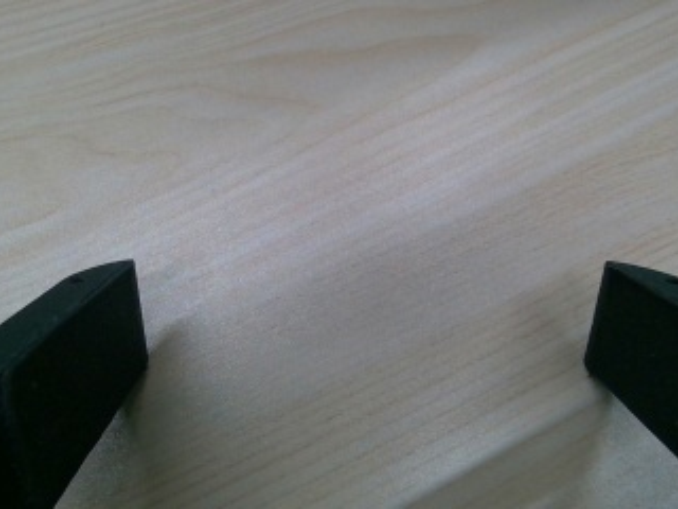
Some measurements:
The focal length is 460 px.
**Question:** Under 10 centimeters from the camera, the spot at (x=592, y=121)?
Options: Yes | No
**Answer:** No

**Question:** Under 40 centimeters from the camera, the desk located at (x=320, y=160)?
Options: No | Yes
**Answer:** Yes

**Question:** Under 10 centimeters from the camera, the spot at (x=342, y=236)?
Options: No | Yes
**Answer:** No

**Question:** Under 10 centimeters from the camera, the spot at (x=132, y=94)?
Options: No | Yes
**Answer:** No

